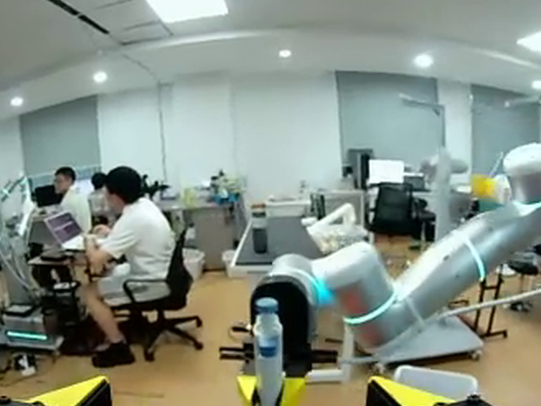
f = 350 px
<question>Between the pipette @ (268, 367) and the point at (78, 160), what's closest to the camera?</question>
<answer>The pipette @ (268, 367)</answer>
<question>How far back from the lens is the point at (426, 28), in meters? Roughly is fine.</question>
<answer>Roughly 3.23m</answer>
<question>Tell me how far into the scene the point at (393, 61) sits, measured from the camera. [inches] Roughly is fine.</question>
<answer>Roughly 171in</answer>
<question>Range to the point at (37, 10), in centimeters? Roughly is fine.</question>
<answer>Roughly 196cm</answer>
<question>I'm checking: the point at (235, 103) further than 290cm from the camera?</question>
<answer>Yep</answer>
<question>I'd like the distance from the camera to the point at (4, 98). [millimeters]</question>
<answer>Roughly 3598mm</answer>
